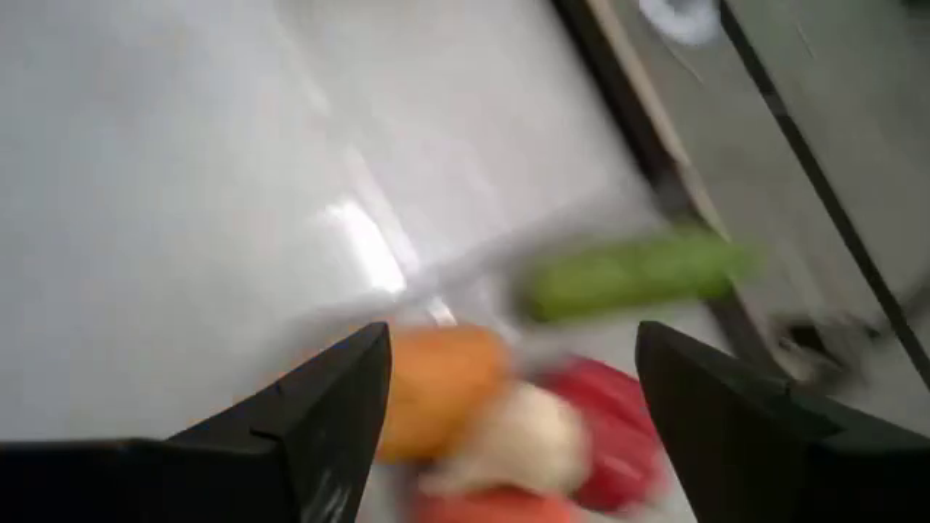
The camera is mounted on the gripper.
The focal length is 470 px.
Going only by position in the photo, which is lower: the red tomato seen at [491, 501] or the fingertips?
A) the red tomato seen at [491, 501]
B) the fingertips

A) the red tomato seen at [491, 501]

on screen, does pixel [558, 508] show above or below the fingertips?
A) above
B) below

B) below

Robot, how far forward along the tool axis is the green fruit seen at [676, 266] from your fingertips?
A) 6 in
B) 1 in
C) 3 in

A) 6 in

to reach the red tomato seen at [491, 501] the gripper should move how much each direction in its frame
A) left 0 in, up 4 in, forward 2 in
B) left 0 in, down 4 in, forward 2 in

B) left 0 in, down 4 in, forward 2 in

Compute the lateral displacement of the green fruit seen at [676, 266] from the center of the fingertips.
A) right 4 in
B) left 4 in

A) right 4 in

